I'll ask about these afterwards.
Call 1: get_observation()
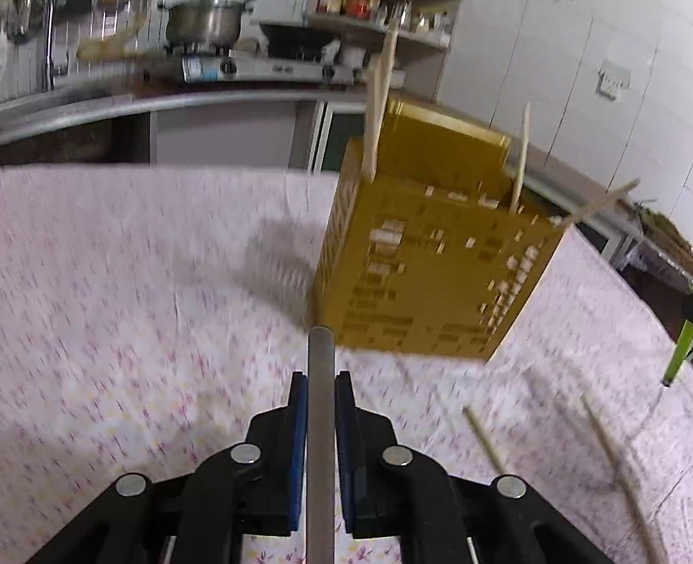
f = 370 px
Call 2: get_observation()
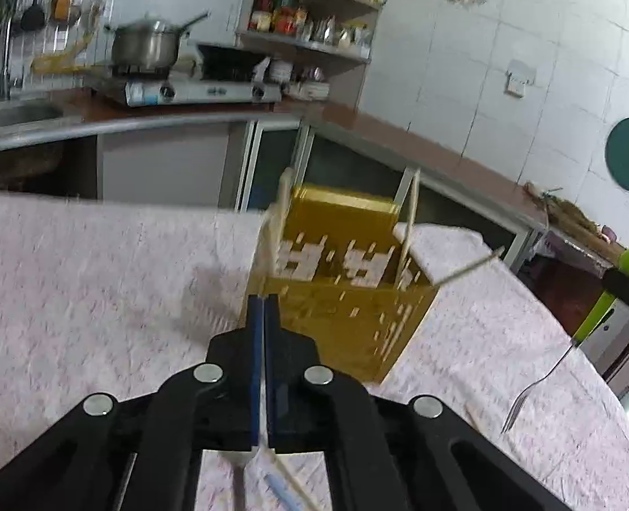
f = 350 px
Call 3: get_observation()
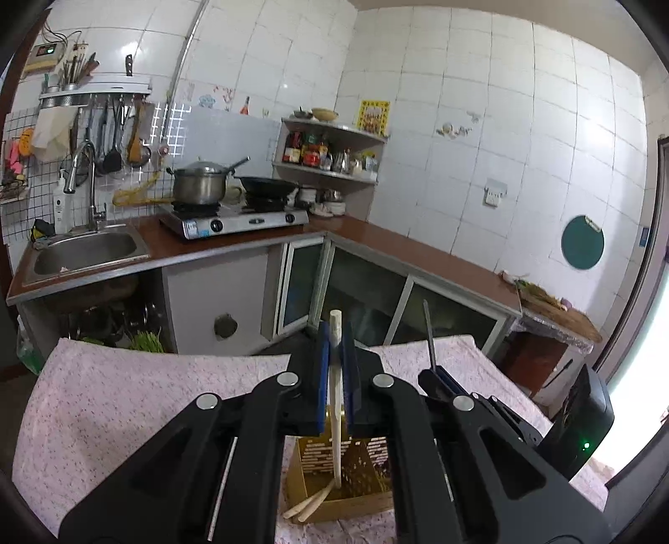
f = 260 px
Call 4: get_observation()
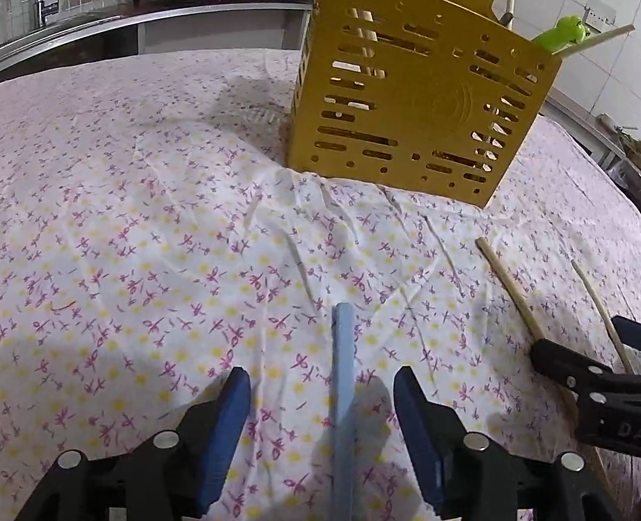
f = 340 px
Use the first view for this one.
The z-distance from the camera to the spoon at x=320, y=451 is 10.1 centimeters.
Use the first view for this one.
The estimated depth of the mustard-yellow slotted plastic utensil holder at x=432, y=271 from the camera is 23.2 centimeters.
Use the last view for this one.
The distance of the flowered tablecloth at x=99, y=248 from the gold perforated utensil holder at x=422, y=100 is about 18.9 centimeters.
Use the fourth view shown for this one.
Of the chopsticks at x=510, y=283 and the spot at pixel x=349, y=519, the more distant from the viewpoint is the chopsticks at x=510, y=283.
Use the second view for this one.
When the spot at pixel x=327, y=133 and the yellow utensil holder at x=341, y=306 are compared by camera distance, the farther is the spot at pixel x=327, y=133.
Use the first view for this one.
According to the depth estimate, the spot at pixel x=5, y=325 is 18.1 centimeters from the camera.
